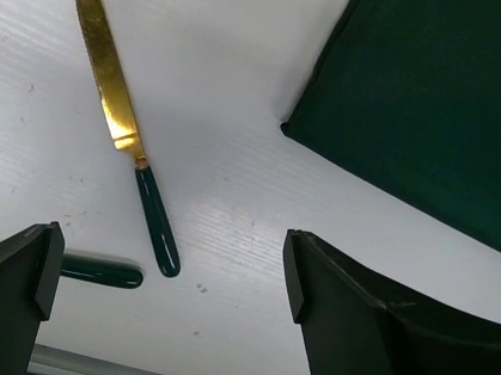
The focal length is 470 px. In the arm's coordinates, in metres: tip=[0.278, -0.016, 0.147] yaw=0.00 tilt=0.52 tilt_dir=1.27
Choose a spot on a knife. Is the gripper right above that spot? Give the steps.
Knife: pixel (97, 35)
Spot straight below the gripper: (140, 127)
Offset right in the picture ≈ -0.022 m
Offset up in the picture ≈ 0.052 m
Picture right, in the arm's axes = (cos(yaw), sin(yaw)) = (cos(0.00), sin(0.00)) = (1.000, 0.000)
Picture up, in the arm's axes = (-sin(yaw), cos(yaw)) = (0.000, 1.000)
Move = offset right × picture right + offset up × picture up = -0.022 × (1.000, 0.000) + 0.052 × (0.000, 1.000) = (-0.022, 0.052) m
Target = tip + move = (0.278, -0.016) + (-0.022, 0.052) = (0.256, 0.036) m
Distance to move = √((-0.022)² + 0.052²) = 0.056 m
Lined up (within 0.02 m)? 0.056 ≥ 0.02, so no
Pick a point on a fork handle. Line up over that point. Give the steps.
Fork handle: pixel (110, 274)
Spot straight below the gripper: (140, 127)
Offset right in the picture ≈ -0.023 m
Offset up in the picture ≈ -0.096 m
Picture right, in the arm's axes = (cos(yaw), sin(yaw)) = (cos(0.00), sin(0.00)) = (1.000, 0.000)
Picture up, in the arm's axes = (-sin(yaw), cos(yaw)) = (0.000, 1.000)
Move = offset right × picture right + offset up × picture up = -0.023 × (1.000, 0.000) + (-0.096) × (0.000, 1.000) = (-0.023, -0.096) m
Target = tip + move = (0.278, -0.016) + (-0.023, -0.096) = (0.255, -0.112) m
Distance to move = √((-0.023)² + (-0.096)²) = 0.099 m
Lined up before moving (within 0.02 m)? 0.099 ≥ 0.02, so no
